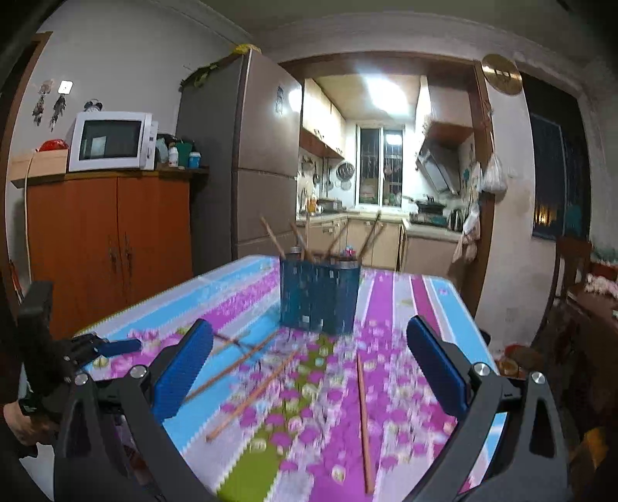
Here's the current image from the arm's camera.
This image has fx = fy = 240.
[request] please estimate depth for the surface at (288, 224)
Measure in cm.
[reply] 145.4
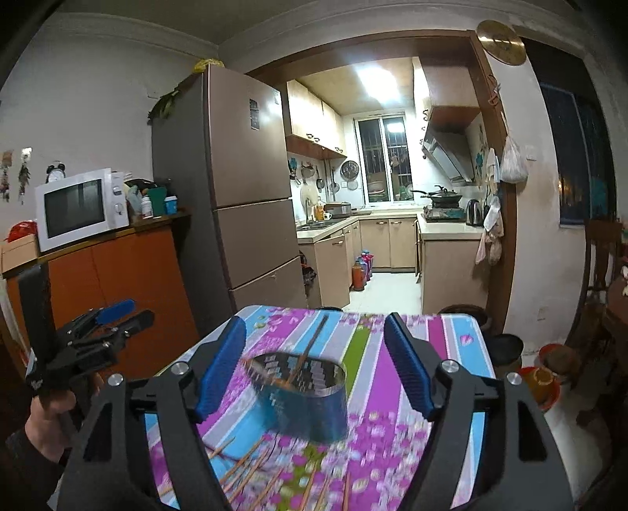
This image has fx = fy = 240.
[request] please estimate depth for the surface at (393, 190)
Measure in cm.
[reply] 334.5
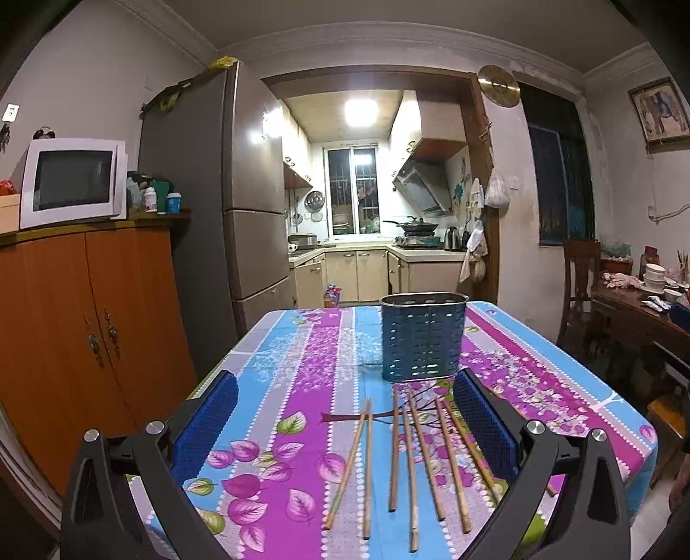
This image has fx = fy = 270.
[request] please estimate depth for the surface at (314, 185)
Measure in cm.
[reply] 345.4
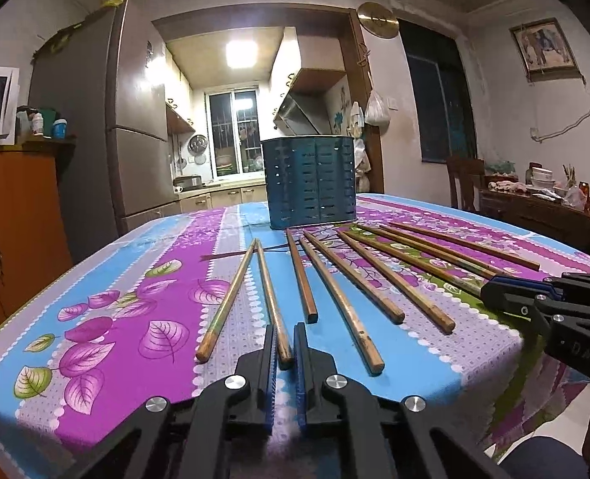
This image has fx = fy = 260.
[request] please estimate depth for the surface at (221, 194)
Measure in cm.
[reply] 314.6
